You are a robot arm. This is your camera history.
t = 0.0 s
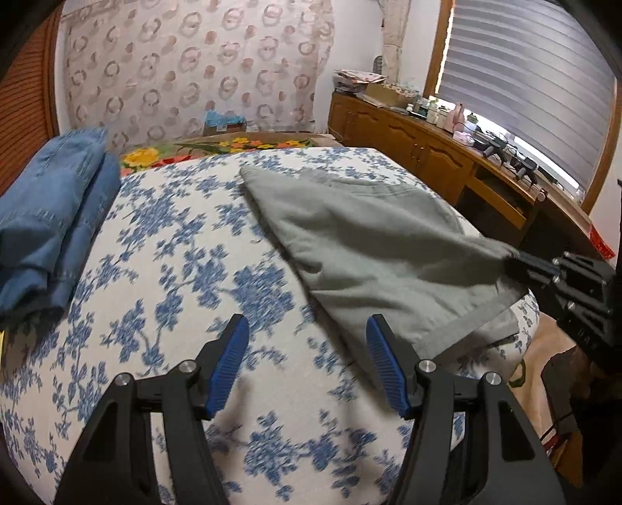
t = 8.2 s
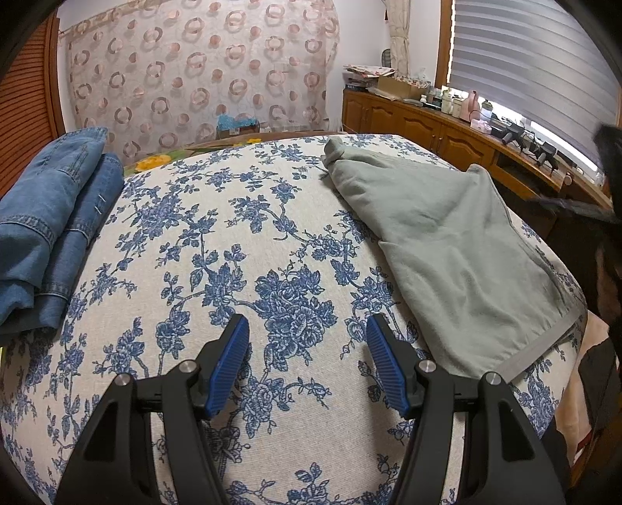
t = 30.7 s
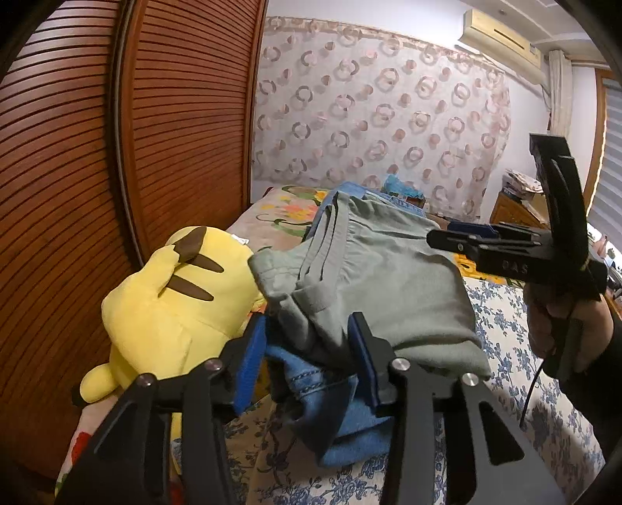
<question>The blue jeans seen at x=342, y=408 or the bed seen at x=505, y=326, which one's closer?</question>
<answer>The blue jeans.</answer>
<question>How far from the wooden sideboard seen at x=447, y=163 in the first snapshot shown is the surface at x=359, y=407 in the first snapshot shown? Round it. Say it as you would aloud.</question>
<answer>One hundred thirty-nine centimetres.</answer>
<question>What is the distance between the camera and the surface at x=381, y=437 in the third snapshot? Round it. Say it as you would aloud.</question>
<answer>Nine centimetres.</answer>
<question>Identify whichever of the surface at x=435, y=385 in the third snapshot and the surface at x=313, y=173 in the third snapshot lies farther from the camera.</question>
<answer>The surface at x=313, y=173 in the third snapshot.</answer>
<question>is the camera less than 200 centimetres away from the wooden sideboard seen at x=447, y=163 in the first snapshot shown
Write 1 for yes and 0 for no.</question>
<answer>1</answer>
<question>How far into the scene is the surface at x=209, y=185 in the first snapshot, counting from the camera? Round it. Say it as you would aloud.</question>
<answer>Twenty-nine centimetres.</answer>
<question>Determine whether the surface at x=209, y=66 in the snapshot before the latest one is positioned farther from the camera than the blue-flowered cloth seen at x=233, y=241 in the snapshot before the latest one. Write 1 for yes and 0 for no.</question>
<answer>1</answer>
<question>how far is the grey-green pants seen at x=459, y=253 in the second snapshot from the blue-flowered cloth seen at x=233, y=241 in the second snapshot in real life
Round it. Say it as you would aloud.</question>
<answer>Nineteen centimetres.</answer>
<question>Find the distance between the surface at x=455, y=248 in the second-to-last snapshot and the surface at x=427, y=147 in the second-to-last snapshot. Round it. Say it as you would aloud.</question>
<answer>One hundred forty-three centimetres.</answer>
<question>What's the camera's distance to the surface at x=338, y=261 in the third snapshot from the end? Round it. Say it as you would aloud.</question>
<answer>Nineteen centimetres.</answer>
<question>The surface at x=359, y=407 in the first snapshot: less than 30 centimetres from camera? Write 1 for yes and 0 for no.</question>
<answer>1</answer>
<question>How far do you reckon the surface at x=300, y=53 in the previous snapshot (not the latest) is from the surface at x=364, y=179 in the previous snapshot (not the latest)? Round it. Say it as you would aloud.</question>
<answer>Two hundred one centimetres.</answer>
